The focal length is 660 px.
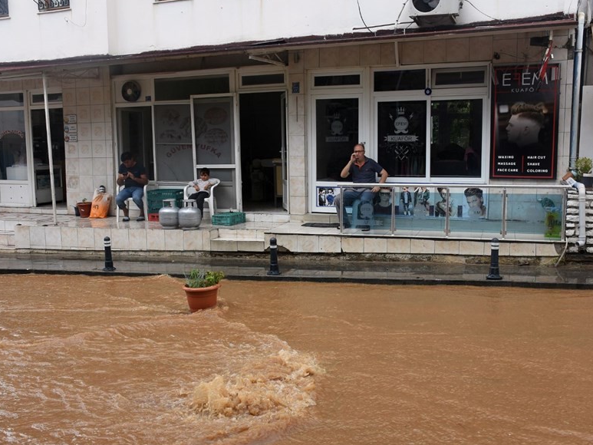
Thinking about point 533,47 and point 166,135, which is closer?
point 533,47

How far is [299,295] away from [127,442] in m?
4.70

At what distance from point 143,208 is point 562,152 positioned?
335 inches

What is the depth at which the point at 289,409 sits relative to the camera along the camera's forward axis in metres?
5.92

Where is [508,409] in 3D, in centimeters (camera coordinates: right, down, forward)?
(186, 164, 583)

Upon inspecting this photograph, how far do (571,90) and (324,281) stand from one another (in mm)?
5455

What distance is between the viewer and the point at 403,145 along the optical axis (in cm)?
1276

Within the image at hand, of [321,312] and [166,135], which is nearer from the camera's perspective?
[321,312]

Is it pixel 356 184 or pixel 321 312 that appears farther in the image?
pixel 356 184

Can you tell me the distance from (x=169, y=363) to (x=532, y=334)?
13.8ft

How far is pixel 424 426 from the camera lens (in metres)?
5.57

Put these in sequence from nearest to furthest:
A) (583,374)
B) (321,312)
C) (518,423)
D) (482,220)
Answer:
(518,423) < (583,374) < (321,312) < (482,220)

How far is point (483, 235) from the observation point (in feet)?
36.6

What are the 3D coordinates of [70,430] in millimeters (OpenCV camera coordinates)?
(-1972, 1821, 5685)

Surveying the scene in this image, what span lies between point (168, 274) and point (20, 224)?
4910mm

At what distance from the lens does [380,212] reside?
11570 millimetres

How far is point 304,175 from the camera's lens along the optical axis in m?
13.2

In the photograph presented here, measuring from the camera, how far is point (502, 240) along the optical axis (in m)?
11.0

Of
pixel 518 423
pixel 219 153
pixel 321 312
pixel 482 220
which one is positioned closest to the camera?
pixel 518 423

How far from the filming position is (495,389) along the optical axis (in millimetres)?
6255

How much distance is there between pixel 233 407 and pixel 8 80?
1217cm

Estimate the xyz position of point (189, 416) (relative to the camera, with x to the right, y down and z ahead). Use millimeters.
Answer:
(-955, 1734, 5851)

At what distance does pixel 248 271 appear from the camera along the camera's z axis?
11209 millimetres
